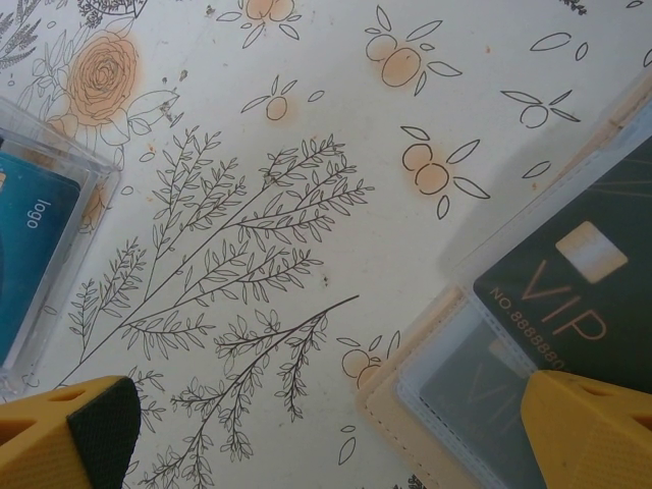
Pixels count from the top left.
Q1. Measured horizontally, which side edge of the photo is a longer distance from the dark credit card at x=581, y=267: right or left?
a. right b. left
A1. b

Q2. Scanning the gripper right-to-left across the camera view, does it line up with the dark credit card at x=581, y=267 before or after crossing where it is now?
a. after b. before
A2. b

